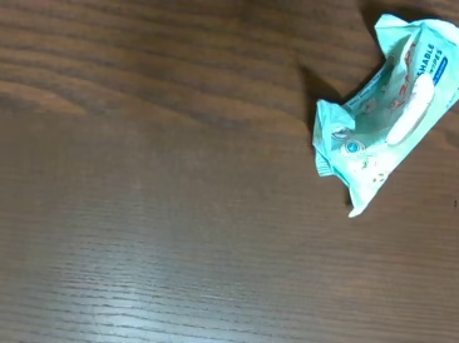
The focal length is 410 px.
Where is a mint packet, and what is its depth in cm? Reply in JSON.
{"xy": [369, 132], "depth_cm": 23.9}
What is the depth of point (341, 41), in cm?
26.6
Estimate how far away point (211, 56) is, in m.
0.264
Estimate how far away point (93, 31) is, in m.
0.259
